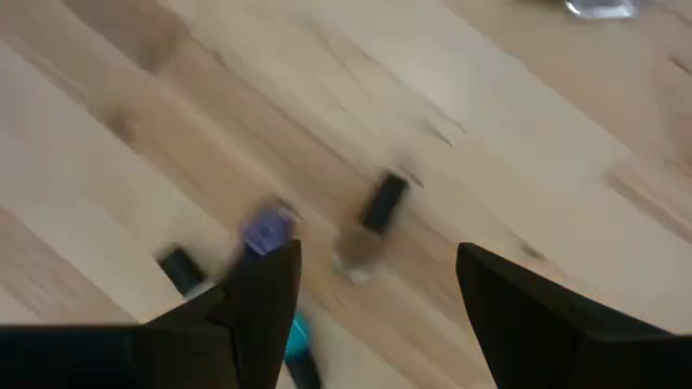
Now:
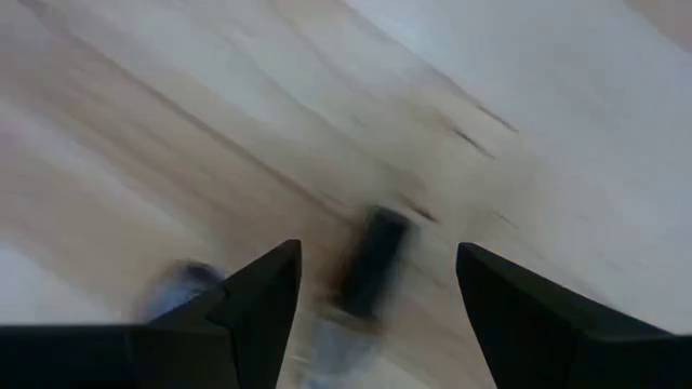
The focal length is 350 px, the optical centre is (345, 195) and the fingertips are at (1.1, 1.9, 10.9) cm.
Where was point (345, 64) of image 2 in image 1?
[374, 91]
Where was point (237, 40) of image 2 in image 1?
[317, 75]
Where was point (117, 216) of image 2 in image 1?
[235, 168]
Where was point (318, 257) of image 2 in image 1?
[347, 199]
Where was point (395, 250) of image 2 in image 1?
[397, 197]
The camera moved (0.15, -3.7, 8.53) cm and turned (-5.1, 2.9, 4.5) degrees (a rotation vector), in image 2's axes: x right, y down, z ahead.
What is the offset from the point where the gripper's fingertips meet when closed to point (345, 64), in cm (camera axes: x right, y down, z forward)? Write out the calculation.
Match in image 1: (374, 91)
Lens distortion: small
Corrected for the turn = (374, 91) rotated by (5.1, -2.9, -4.5) degrees = (347, 55)
Parallax in y = 55 − 64 = -9 px, too small to triangulate
Depth by eye ≈ 10.9 cm
Right of the camera = (x − centre x) × depth ÷ focal length = (345 − 345) × 10.9 ÷ 350 = 0.0 cm
Down from the camera = (y − centre y) × depth ÷ focal length = (64 − 195) × 10.9 ÷ 350 = -4.1 cm
From the fingertips = (right, down, depth) − fingertips = (0.0, -4.1, 10.9) − (1.1, 1.9, 10.9) = (-1.1, -6.0, 0.0) cm
Is that point where the fingertips would close? no
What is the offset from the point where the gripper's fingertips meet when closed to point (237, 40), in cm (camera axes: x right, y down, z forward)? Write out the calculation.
Match in image 1: (317, 75)
Lens distortion: small
Corrected for the turn = (317, 75) rotated by (5.1, -2.9, -4.5) degrees = (287, 42)
Parallax in x = 287 − 237 = 50 px
Pixels from centre = 287 − 345 = -58 px
Depth = (focal length × move right − pixels from centre × move ahead) ÷ parallax = (350 × 0.15 − (-58) × 8.53) ÷ 50 = (52.5 − (-494.74)) ÷ 50 = 547.24 ÷ 50 = 10.9 cm
Right of the camera = (x − centre x) × depth ÷ focal length = (237 − 345) × 10.9 ÷ 350 = -3.4 cm
Down from the camera = (y − centre y) × depth ÷ focal length = (40 − 195) × 10.9 ÷ 350 = -4.8 cm
From the fingertips = (right, down, depth) − fingertips = (-3.4, -4.8, 10.9) − (1.1, 1.9, 10.9) = (-4.5, -6.7, 0.0) cm
Is that point where the fingertips would close? no
